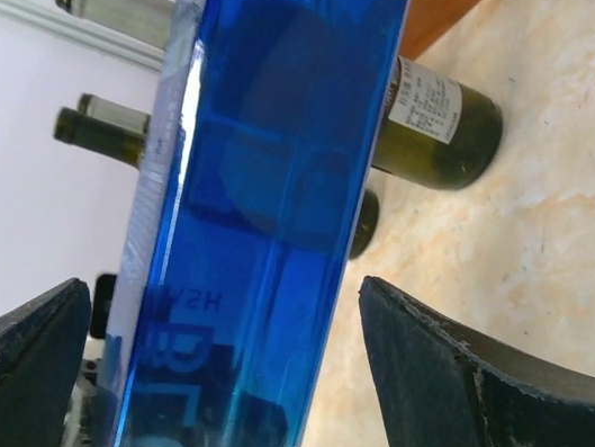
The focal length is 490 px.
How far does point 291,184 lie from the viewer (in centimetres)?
13.4

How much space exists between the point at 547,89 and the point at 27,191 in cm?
75.5

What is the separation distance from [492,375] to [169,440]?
89 mm

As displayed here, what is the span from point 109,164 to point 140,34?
60.9 cm

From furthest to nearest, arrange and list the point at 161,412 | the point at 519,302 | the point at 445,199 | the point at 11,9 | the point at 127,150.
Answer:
the point at 11,9
the point at 127,150
the point at 445,199
the point at 519,302
the point at 161,412

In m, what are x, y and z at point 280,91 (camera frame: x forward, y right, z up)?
(0.130, -0.005, 0.035)

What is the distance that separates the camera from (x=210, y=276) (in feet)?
0.425

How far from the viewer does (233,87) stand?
0.125 m

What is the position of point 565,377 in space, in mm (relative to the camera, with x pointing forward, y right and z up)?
(83, 42, -25)

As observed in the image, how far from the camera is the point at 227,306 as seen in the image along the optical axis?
132 millimetres

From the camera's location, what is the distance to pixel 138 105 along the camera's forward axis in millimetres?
895

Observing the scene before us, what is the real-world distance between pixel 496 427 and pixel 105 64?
37.85 inches

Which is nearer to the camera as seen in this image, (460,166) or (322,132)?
(322,132)

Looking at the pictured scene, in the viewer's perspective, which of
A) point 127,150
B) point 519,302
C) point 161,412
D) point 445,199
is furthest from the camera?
point 127,150

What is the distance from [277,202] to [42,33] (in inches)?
36.48

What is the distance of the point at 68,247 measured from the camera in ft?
2.534

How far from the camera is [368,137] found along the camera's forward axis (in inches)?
5.51

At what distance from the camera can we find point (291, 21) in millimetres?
128

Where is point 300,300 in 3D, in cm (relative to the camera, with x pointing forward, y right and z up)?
(13.9, 0.1, -2.2)

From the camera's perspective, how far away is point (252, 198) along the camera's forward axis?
0.131 m

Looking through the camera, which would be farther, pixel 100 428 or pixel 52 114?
pixel 52 114

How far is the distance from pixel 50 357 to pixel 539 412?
98 mm

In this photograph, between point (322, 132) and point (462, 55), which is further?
point (462, 55)
